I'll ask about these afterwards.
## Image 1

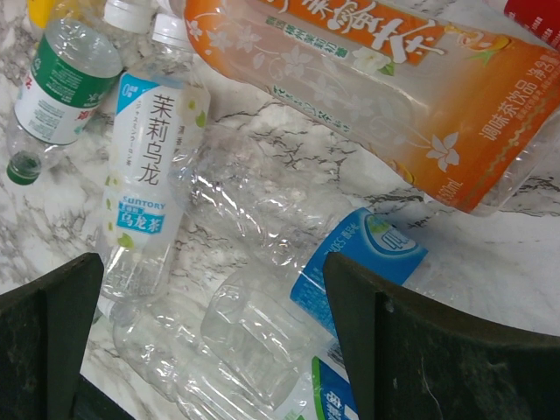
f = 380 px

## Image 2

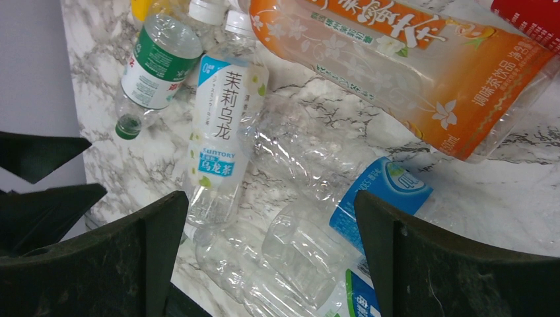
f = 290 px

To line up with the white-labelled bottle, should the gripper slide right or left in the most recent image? left
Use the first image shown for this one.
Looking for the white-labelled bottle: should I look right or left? left
